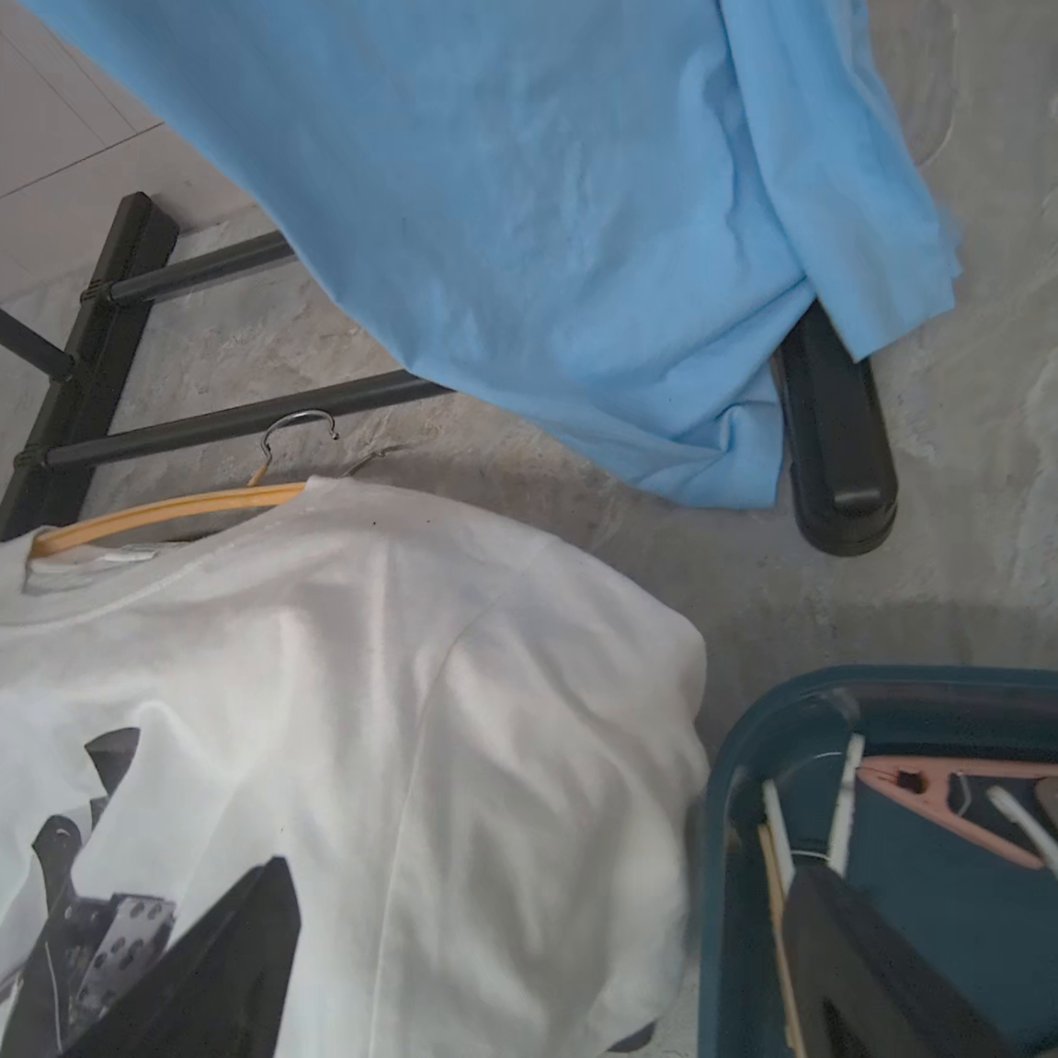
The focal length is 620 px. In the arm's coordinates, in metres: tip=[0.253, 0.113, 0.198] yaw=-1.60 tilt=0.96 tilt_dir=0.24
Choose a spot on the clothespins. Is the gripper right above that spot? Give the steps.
Clothespins: at (937, 783)
Where the gripper would land: (673, 879)
Gap right in the picture ≈ 0.089 m
Gap up in the picture ≈ 0.030 m
Picture right, in the arm's axes = (cos(yaw), sin(yaw)) = (cos(-1.60), sin(-1.60)) = (-0.029, -1.000)
Picture up, in the arm's axes = (-sin(yaw), cos(yaw)) = (1.000, -0.029)
Move = gap right × picture right + gap up × picture up = 0.089 × (-0.029, -1.000) + 0.030 × (1.000, -0.029) = (0.027, -0.090) m
Target = tip + move = (0.253, 0.113) + (0.027, -0.090) = (0.280, 0.023) m
Distance to move = √(0.027² + (-0.090)²) = 0.094 m
Lined up (within 0.02 m)? 0.094 ≥ 0.02, so no
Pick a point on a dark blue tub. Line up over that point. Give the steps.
Dark blue tub: at (1016, 695)
Where the gripper would land: (673, 879)
Gap right in the picture ≈ 0.109 m
Gap up in the picture ≈ 0.049 m
Picture right, in the arm's axes = (cos(yaw), sin(yaw)) = (cos(-1.60), sin(-1.60)) = (-0.029, -1.000)
Picture up, in the arm's axes = (-sin(yaw), cos(yaw)) = (1.000, -0.029)
Move = gap right × picture right + gap up × picture up = 0.109 × (-0.029, -1.000) + 0.049 × (1.000, -0.029) = (0.046, -0.110) m
Target = tip + move = (0.253, 0.113) + (0.046, -0.110) = (0.299, 0.003) m
Distance to move = √(0.046² + (-0.110)²) = 0.119 m
Lined up to begin with (within 0.02 m)? 0.119 ≥ 0.02, so no
